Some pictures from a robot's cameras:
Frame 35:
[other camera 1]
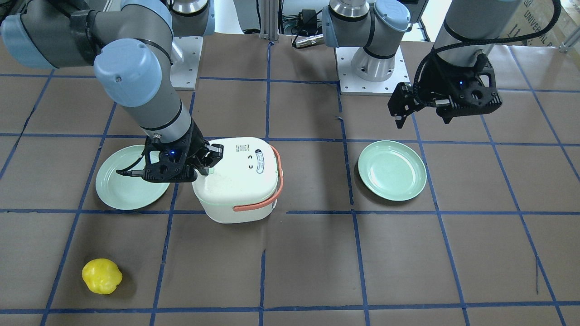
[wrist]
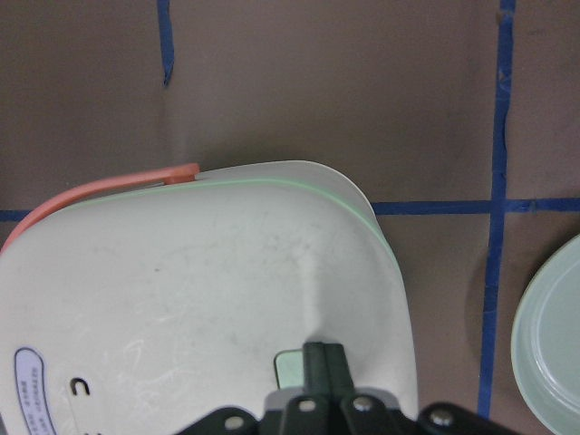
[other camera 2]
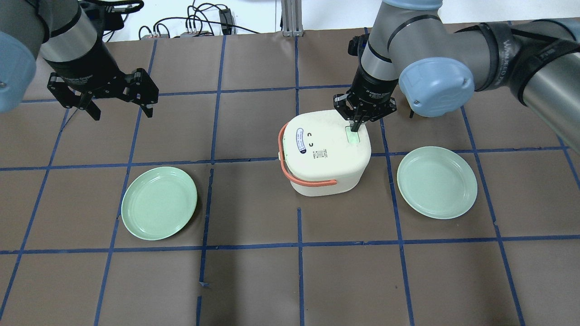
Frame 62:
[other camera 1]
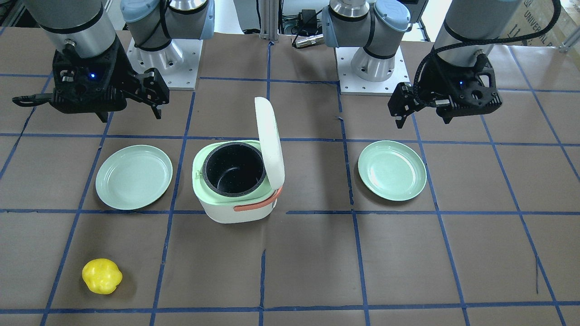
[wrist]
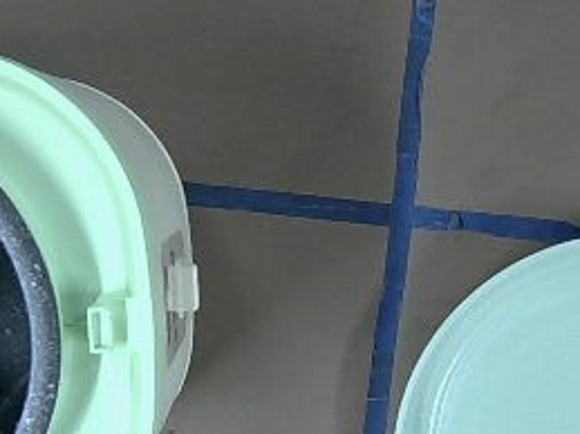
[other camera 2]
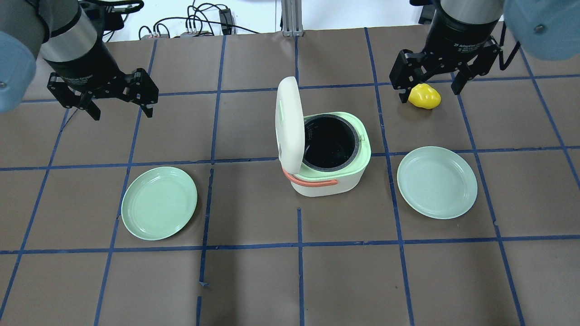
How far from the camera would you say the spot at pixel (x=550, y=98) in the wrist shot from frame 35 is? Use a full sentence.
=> The camera sees the spot at pixel (x=550, y=98) in the wrist shot from frame 35 at a depth of 290 mm.
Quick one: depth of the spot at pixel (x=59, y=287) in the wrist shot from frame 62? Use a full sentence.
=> The image puts the spot at pixel (x=59, y=287) in the wrist shot from frame 62 at a depth of 290 mm.
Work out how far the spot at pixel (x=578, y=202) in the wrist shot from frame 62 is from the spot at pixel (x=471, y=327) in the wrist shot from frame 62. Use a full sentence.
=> The spot at pixel (x=471, y=327) in the wrist shot from frame 62 lies at a distance from the spot at pixel (x=578, y=202) in the wrist shot from frame 62 of about 74 mm.
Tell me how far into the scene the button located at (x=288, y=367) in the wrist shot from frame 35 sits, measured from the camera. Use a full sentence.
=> Measured from the camera, the button located at (x=288, y=367) in the wrist shot from frame 35 is 155 mm away.
